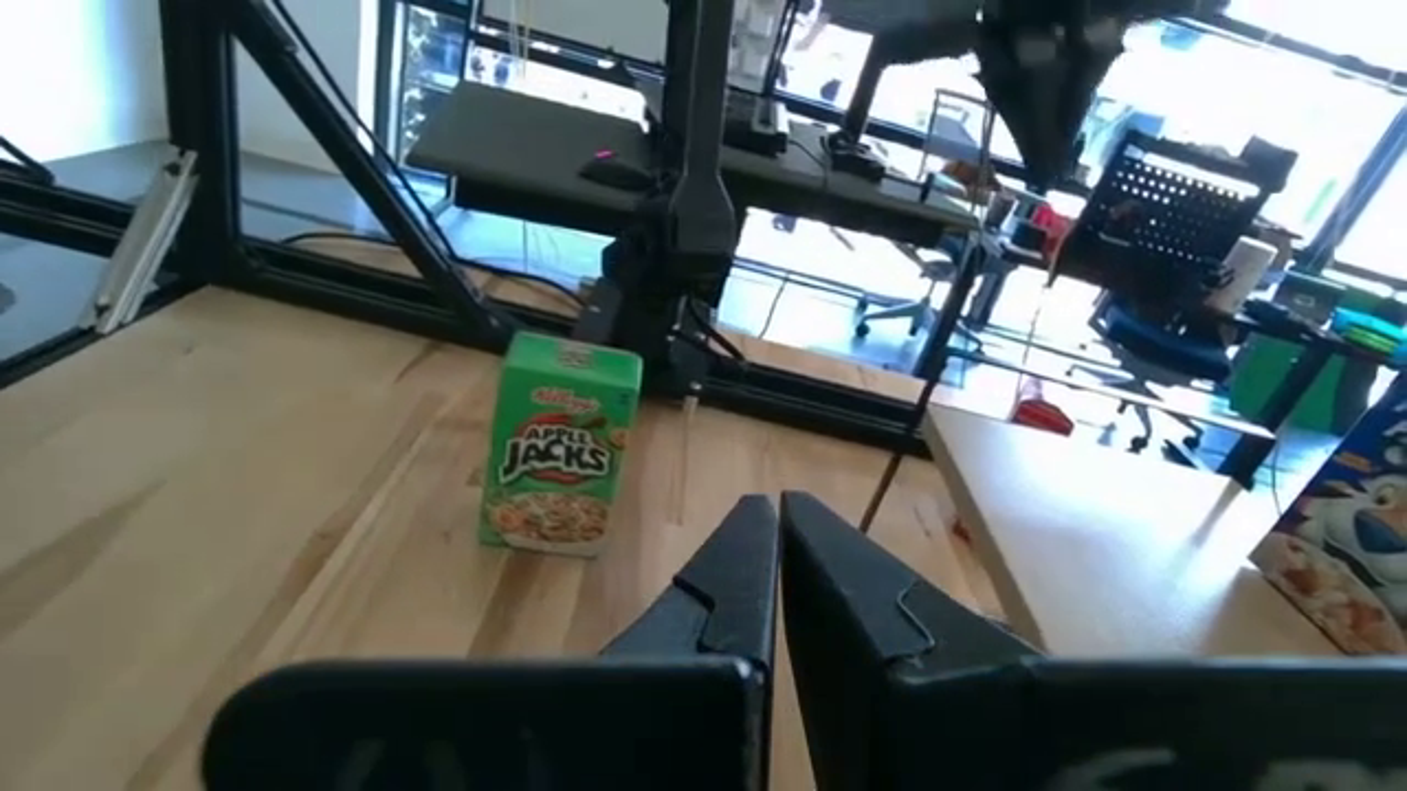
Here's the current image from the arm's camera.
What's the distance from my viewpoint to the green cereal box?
approx. 14.9 inches
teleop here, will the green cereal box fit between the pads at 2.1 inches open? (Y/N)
N
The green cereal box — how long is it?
approx. 4.9 inches
